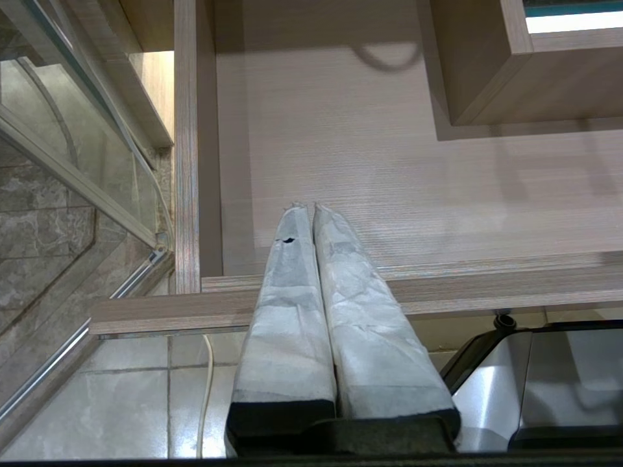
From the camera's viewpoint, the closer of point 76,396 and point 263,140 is point 263,140.
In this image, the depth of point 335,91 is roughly 46.2 cm.
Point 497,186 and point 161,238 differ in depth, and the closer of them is point 497,186.
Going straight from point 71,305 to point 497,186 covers 58.9 cm.
